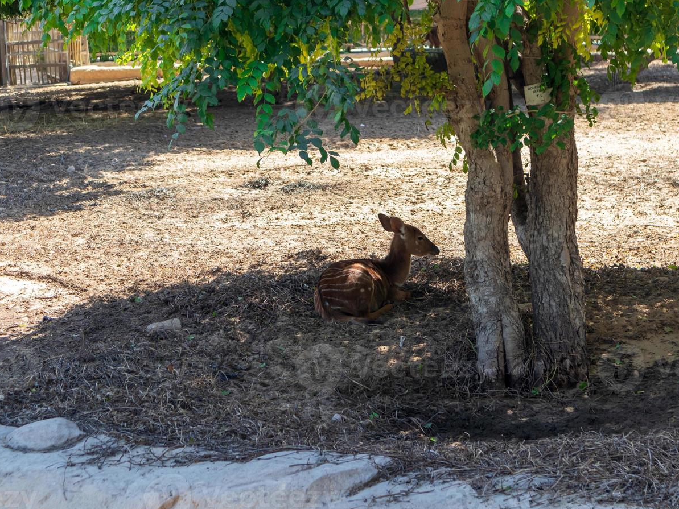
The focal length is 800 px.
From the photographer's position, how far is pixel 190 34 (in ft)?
11.1

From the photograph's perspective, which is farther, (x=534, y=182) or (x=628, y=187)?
(x=628, y=187)

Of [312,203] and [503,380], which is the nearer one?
[503,380]

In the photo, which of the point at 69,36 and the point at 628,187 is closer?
the point at 69,36

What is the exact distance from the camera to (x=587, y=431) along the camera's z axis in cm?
426

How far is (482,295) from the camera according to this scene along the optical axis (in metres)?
5.08

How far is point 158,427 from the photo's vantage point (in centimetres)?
422

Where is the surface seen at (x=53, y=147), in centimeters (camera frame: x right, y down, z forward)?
(-412, -154, 1170)

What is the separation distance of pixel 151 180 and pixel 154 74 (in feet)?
16.3

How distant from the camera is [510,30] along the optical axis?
3983 mm

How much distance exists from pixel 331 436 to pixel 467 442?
0.70m

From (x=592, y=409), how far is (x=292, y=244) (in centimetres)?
352

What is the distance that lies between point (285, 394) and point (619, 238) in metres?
3.97

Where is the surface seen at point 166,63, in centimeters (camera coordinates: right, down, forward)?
(-94, -104, 438)

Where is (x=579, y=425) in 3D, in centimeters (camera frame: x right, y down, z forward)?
(134, 95, 445)

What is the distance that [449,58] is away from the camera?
485cm

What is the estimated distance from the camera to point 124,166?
10.8 meters

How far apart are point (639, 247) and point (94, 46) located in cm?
487

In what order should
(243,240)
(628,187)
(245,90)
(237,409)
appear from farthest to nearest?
(628,187), (243,240), (237,409), (245,90)

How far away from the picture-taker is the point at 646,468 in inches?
131

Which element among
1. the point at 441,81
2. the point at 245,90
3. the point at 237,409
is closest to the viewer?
the point at 245,90

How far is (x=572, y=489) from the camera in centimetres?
322

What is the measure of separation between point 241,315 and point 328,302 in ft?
2.11
